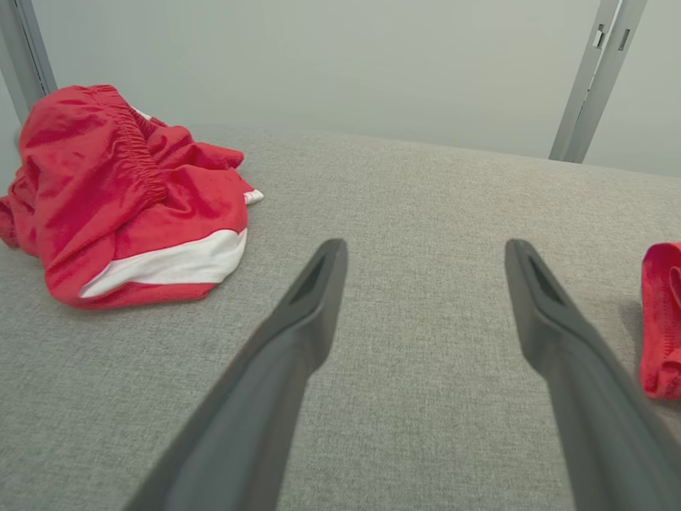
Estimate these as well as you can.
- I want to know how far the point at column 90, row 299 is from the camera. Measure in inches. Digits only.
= 9.1
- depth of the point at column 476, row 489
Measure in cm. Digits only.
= 17.2
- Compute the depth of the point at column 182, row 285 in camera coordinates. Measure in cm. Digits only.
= 24.8
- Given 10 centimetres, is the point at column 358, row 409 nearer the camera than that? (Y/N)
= N
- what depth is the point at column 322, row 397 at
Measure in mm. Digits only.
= 204
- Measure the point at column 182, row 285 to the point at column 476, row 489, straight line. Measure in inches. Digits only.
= 7.5
